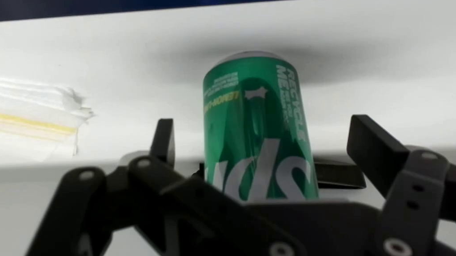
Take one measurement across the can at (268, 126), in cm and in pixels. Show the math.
Real span ≈ 5.3 cm
Opposite edges: (204, 128), (306, 125)
Span in the image = √((306 − 204)² + (128 − 125)²) = 102 px
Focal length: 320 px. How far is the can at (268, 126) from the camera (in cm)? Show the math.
Distance = focal length × real span / span in the image = 320 × 5.3 / 102 = 16.6 cm
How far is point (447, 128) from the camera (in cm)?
29.3
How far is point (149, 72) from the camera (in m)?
0.197
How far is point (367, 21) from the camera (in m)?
0.159
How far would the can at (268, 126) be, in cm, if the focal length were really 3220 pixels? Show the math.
Distance = focal length × real span / span in the image = 3220 × 5.3 / 102 = 167.3 cm
